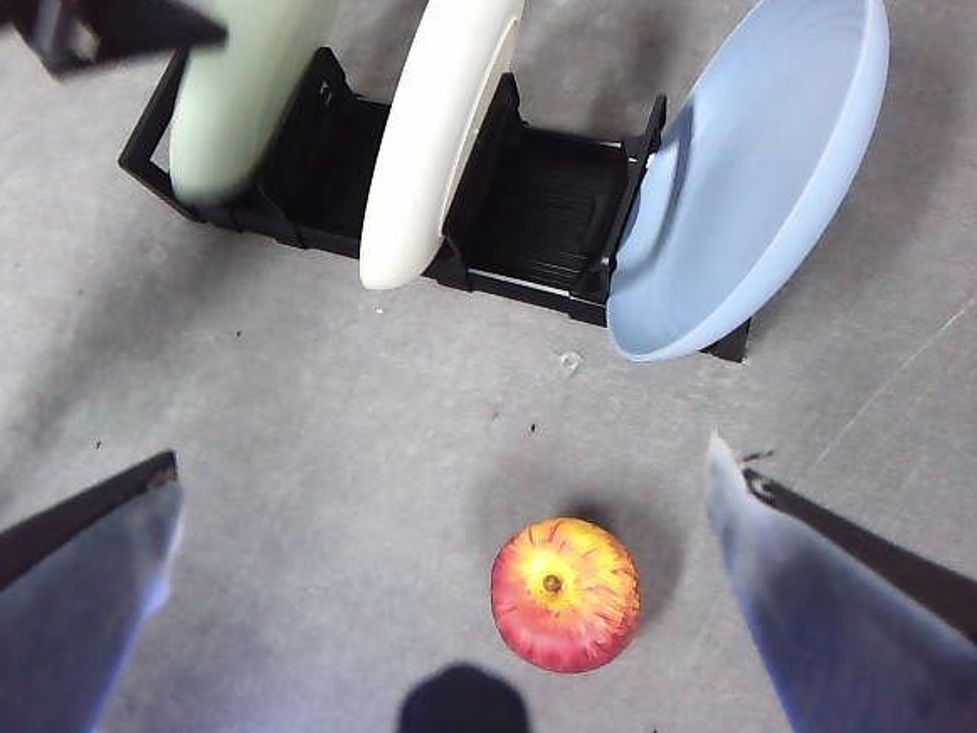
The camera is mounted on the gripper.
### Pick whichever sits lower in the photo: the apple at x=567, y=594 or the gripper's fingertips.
the apple at x=567, y=594

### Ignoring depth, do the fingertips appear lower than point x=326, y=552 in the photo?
no

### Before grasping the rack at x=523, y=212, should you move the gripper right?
yes

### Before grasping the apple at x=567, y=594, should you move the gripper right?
yes

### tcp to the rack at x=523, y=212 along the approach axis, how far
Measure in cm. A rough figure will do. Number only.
36

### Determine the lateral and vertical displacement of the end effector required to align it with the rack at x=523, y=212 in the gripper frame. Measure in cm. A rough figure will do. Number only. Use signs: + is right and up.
[5, -3]

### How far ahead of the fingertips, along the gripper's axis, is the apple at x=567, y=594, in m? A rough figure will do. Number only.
0.16

